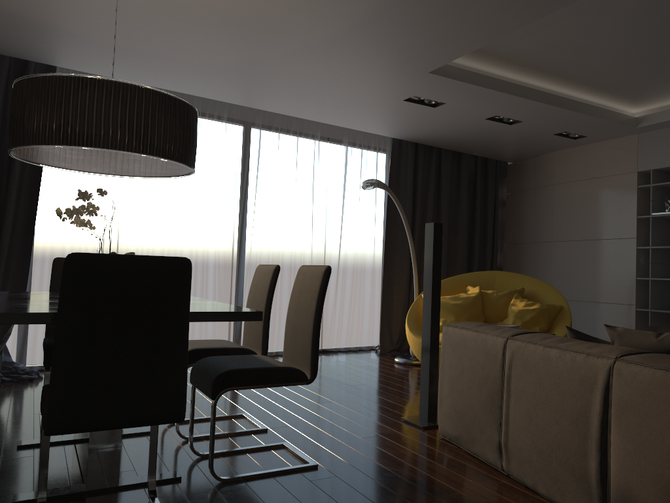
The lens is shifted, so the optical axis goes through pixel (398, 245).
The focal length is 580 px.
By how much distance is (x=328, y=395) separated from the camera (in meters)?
4.34

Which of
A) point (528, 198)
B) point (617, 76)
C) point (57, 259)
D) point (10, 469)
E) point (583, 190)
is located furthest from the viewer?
point (528, 198)

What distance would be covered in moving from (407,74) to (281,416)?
106 inches

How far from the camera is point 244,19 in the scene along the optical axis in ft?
11.9

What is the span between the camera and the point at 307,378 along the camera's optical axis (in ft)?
8.92

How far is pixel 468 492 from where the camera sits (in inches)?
98.1

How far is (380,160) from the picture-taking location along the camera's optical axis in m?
7.16

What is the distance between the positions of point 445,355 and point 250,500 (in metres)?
1.32

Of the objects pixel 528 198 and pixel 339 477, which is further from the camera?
pixel 528 198

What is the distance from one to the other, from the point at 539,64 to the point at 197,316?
3608 mm

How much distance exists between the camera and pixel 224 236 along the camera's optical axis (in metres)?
5.88

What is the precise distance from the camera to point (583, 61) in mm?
4627

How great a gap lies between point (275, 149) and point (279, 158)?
0.44 feet

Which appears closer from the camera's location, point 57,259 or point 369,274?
point 57,259

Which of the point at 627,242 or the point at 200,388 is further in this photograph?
the point at 627,242

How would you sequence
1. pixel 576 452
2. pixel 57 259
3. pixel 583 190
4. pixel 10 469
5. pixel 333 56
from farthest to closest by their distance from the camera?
pixel 583 190 > pixel 333 56 > pixel 57 259 > pixel 10 469 > pixel 576 452

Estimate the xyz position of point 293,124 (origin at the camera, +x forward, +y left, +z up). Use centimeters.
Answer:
(639, 116, 134)

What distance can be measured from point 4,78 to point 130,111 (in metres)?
2.99

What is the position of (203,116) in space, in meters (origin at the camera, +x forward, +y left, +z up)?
(5.83, 1.97, 1.30)

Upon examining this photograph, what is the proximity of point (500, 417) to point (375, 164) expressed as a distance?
4762 mm

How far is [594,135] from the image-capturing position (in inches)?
245

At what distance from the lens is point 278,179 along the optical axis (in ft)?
20.7

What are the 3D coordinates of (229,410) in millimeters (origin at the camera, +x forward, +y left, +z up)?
(3793, 1110, -1083)
